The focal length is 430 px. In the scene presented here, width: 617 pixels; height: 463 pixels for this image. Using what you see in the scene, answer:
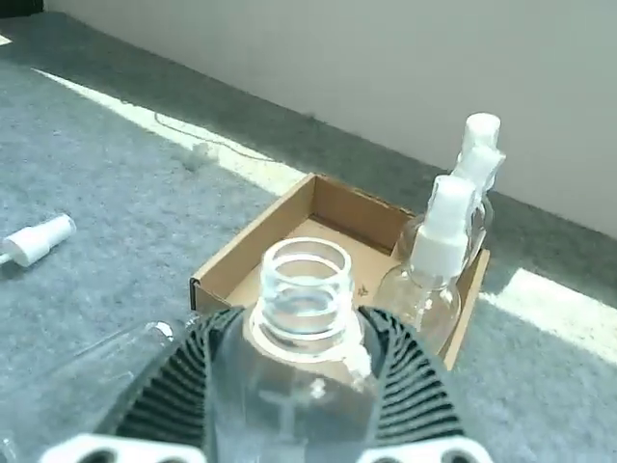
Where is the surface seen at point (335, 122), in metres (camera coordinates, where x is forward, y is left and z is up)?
(0.514, -0.020, 0.130)

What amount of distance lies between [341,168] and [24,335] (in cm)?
30.4

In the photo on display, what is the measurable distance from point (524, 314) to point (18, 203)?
0.399 meters

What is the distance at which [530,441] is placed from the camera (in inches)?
10.03

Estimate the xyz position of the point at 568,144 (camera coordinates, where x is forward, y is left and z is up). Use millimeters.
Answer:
(410, -234, 82)

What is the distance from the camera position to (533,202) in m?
0.453

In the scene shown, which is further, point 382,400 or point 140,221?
point 140,221

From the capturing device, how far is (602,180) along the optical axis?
0.413 metres

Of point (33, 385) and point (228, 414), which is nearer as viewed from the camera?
point (228, 414)

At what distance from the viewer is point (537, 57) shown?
386 millimetres

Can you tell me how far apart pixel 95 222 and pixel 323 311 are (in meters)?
0.293

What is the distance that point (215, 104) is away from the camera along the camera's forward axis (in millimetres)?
510

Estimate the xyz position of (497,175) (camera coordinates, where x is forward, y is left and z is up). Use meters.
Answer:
(0.457, -0.187, 0.059)

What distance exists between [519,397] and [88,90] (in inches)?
20.10

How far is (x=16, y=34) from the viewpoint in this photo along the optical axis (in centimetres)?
56.8

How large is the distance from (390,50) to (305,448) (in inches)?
16.72

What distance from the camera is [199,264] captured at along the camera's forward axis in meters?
0.318

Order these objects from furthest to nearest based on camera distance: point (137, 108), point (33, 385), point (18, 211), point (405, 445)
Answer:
point (137, 108), point (18, 211), point (33, 385), point (405, 445)

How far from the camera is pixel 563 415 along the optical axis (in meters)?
0.271

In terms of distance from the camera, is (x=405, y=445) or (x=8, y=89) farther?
(x=8, y=89)

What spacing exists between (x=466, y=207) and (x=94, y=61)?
53.7cm

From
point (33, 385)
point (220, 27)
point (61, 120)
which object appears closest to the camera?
point (33, 385)

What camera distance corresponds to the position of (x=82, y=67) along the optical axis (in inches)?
20.75
